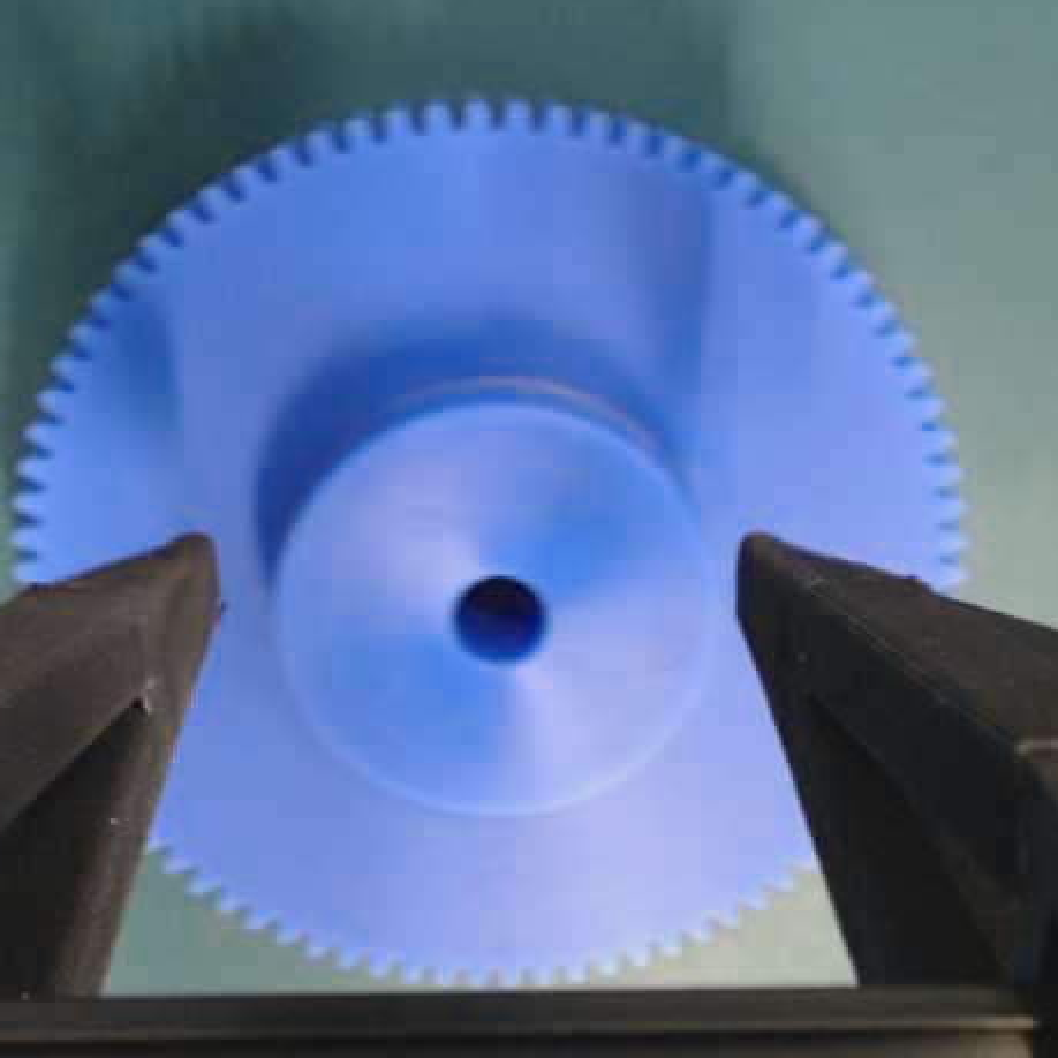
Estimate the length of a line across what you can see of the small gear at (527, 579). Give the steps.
True size ≈ 13.0 cm
Edge pixels: (302, 139), (707, 931)
Apparent size = √((707 - 302)² + (931 - 139)²) = 890 px
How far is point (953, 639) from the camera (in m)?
0.120
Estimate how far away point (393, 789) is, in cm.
19.8
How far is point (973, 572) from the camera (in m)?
0.215
